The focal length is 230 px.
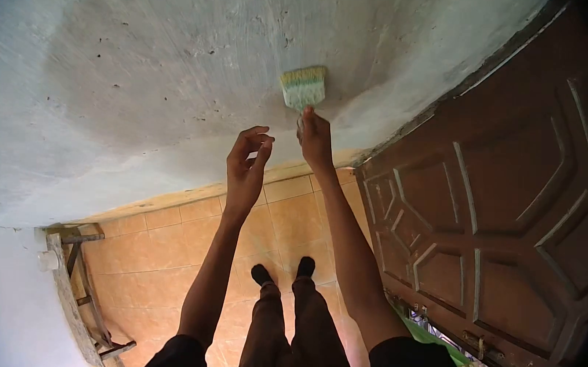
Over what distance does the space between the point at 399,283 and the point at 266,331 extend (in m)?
0.761

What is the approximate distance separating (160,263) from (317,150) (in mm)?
1495

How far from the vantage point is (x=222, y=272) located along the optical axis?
351 mm

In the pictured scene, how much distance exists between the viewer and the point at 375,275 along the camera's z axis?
34.9cm

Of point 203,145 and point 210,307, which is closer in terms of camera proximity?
point 210,307

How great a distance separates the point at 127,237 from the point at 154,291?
46.6 centimetres

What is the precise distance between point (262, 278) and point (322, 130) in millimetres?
1189

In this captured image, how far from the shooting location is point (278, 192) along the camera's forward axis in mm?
1385

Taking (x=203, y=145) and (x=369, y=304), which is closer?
(x=369, y=304)

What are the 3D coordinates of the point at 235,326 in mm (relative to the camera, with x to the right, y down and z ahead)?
(-385, 989, 1284)

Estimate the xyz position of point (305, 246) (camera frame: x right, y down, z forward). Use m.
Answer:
(0.070, 0.385, 1.338)

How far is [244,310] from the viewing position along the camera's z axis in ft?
4.278

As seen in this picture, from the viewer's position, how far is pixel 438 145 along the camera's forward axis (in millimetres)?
605

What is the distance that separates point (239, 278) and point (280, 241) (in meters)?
0.366

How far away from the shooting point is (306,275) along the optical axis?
1317 millimetres

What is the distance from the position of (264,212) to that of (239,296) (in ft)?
1.955

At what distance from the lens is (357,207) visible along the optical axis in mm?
1495

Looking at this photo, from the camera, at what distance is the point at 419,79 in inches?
16.21

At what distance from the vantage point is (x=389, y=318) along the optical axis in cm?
28.9

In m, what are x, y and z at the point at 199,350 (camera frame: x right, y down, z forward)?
(-0.166, 0.311, 0.306)
